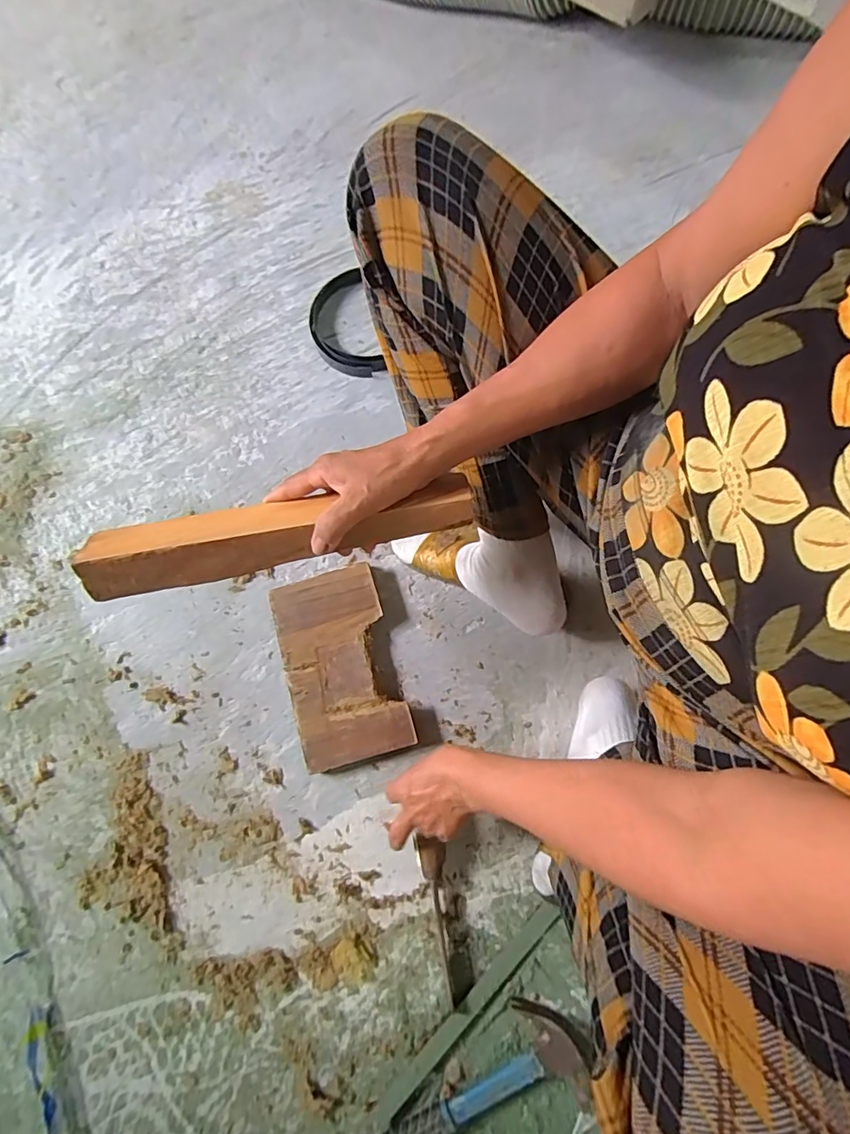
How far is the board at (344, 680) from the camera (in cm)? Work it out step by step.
Opposite edges: (314, 576), (367, 762)
Actual size ≈ 22.7 cm
Apparent size = √((367 - 314)² + (762 - 576)²) = 193 px
Focal length ≈ 540 px
Depth = focal length · actual size / apparent size = 540 · 22.7 / 193 = 63.5 cm
